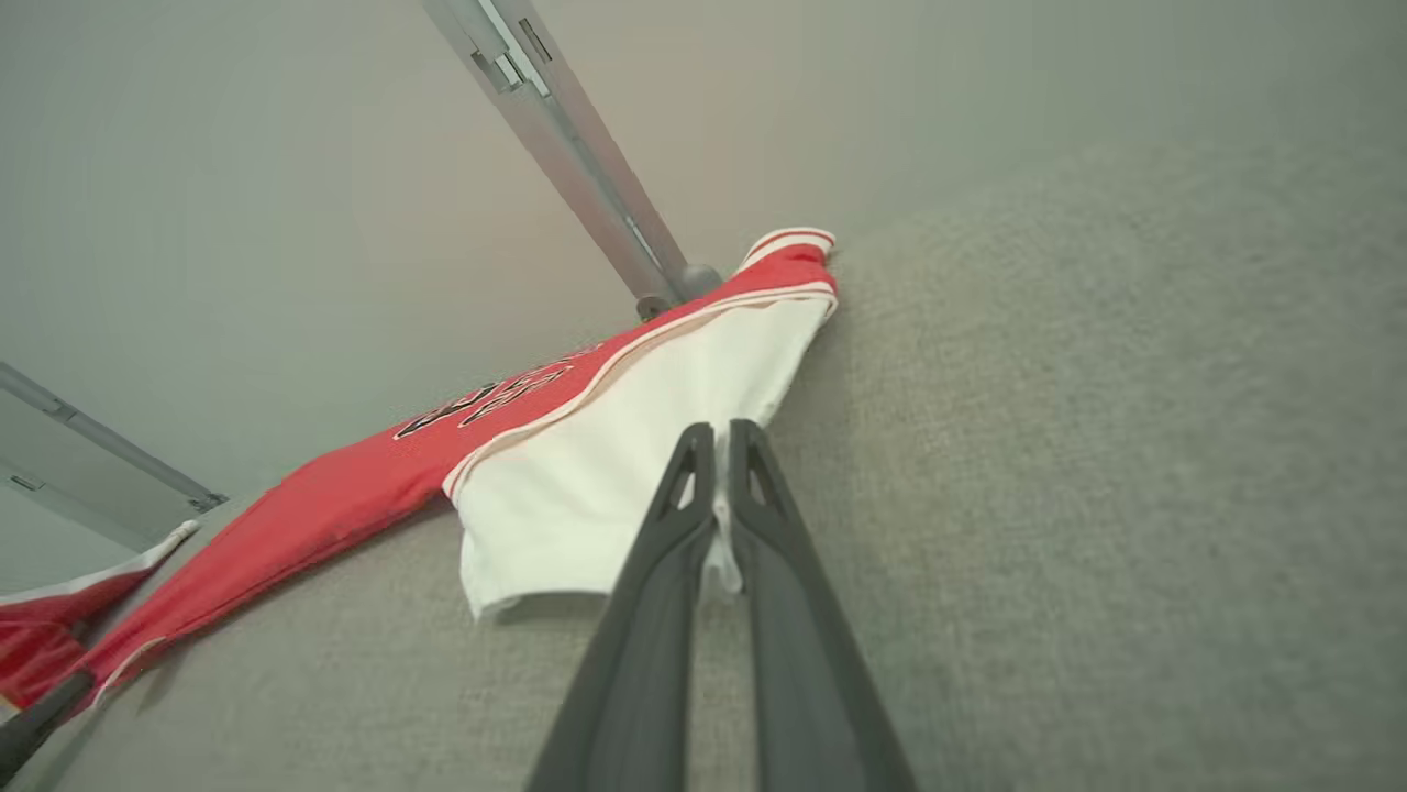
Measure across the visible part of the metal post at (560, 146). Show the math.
Actual span ≈ 6.9 cm
Endpoints: (538, 163), (600, 118)
Span in the image = √((600 - 538)² + (163 - 118)²) = 77 px
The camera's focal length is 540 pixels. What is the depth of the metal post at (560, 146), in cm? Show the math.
Distance from the camera = focal length × actual span / span in the image = 540 × 6.9 / 77 = 48.4 cm
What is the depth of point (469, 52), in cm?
43.1
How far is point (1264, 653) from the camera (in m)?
0.083
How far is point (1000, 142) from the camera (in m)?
0.449
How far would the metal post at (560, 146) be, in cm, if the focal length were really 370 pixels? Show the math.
Distance from the camera = focal length × actual span / span in the image = 370 × 6.9 / 77 = 33.2 cm
